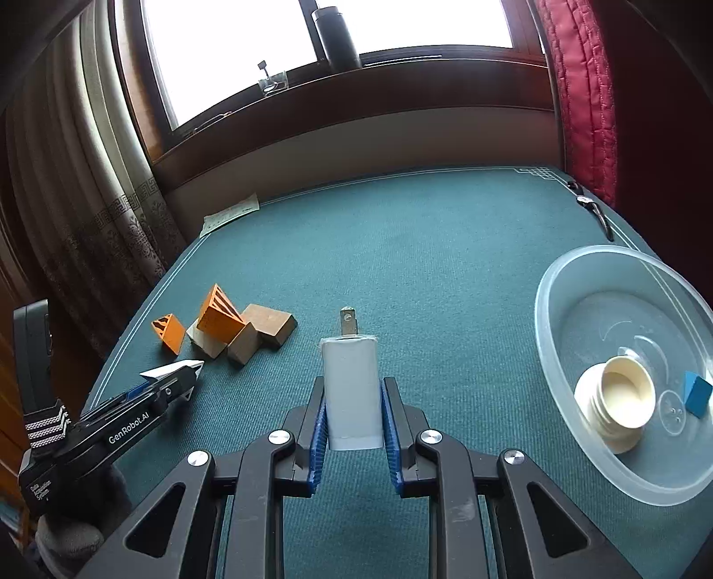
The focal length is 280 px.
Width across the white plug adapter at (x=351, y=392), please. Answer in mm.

~21 mm

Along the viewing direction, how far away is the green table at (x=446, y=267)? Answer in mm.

~258 mm

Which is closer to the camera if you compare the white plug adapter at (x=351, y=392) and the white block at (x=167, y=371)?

the white plug adapter

